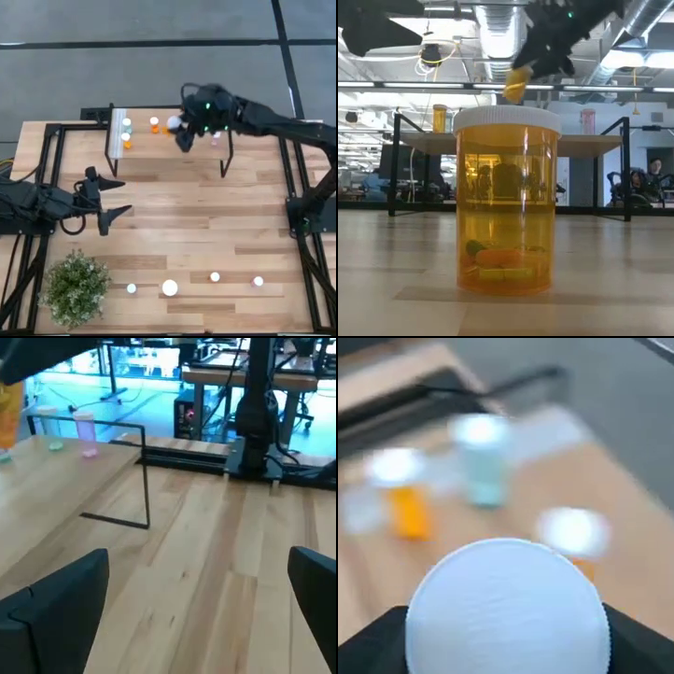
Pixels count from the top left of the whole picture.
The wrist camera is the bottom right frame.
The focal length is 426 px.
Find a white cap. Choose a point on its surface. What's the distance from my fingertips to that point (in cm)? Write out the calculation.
Where the fingertips would meet: at (494, 624), depth ≈ 10.9 cm
White cap: at (506, 640), depth ≈ 9.2 cm
Ahead = object depth − fingertip depth = 9.2 − 10.9 = -1.7 cm
Right of the fingertips ≈ 0.1 cm
Down from the fingertips ≈ 0.1 cm
Straight-line distance = √(ahead² + right² + down²) = √((-1.7)² + 0.1² + 0.1²) = 1.7 cm
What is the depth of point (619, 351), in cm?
212.4
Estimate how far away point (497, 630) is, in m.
0.092
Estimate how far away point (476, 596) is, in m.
0.095
